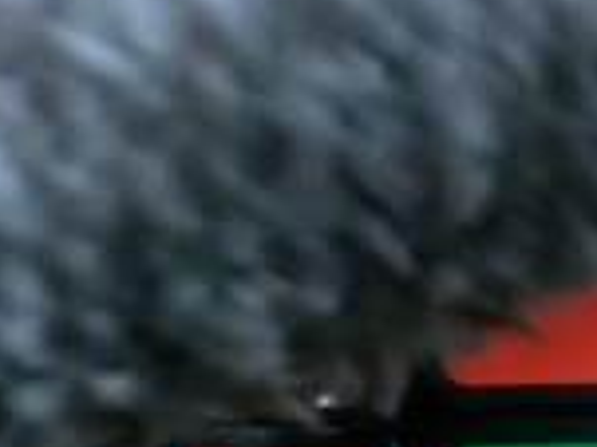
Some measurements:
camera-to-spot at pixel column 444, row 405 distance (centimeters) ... 6.6
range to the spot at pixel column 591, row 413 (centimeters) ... 6.4
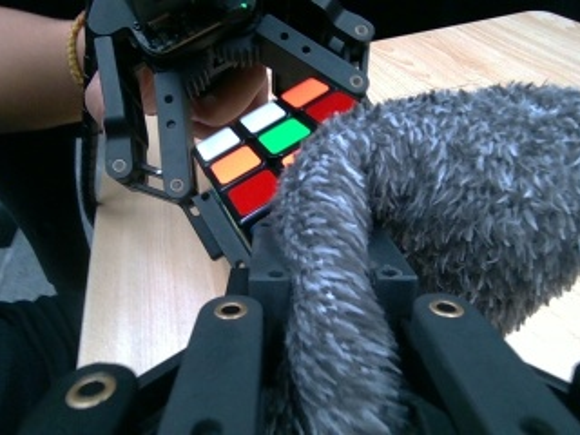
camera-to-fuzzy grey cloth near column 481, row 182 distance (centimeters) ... 8.8
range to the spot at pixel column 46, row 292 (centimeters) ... 105.5
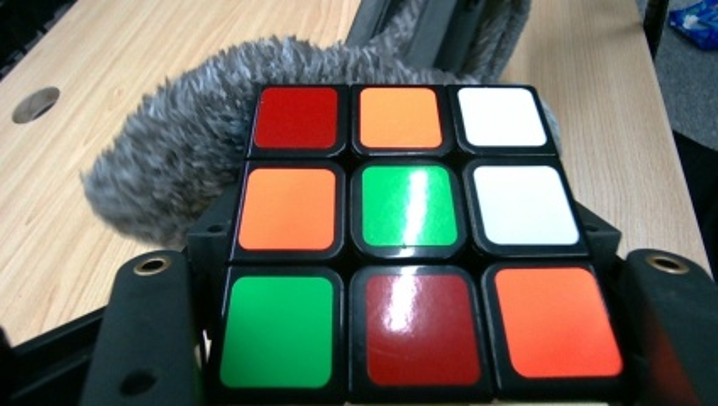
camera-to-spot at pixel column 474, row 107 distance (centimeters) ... 8.8
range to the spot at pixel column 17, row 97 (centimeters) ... 37.3
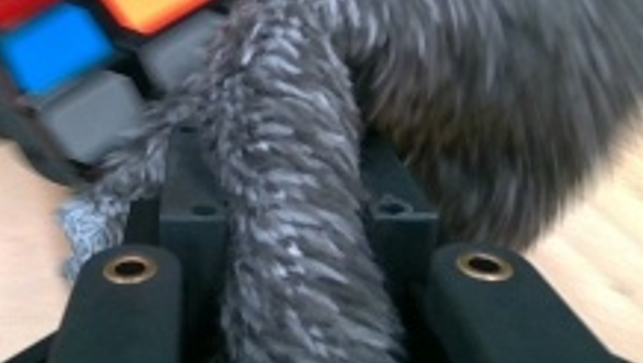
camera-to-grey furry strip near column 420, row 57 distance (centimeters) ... 8.9
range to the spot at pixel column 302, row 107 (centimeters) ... 8.0
